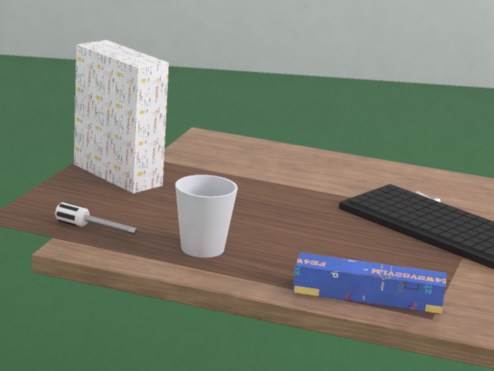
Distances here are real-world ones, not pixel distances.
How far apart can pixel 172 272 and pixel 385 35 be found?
3.65 meters

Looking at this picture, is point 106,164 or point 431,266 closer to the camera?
point 431,266

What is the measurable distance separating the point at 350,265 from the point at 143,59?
0.50 meters

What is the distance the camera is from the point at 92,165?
1987 mm

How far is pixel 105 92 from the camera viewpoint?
1.92 meters

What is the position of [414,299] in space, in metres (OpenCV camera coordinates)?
(0.216, 0.147, 1.603)

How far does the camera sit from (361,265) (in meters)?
1.63

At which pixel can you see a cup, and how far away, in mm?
[204, 213], 1683 mm

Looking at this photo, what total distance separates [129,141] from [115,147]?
3.8 centimetres

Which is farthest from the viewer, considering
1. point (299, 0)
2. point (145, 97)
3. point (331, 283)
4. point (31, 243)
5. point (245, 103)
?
point (299, 0)

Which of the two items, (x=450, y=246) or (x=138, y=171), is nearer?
(x=450, y=246)

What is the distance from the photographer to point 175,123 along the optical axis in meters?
4.50

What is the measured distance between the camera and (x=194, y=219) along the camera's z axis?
169.0 cm

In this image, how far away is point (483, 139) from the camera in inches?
180.20

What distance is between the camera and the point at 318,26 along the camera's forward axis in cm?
515.7

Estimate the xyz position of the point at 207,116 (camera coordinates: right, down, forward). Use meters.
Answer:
(-0.148, -0.257, 4.603)

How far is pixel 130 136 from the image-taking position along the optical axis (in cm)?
189.9

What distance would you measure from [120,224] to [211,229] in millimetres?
144
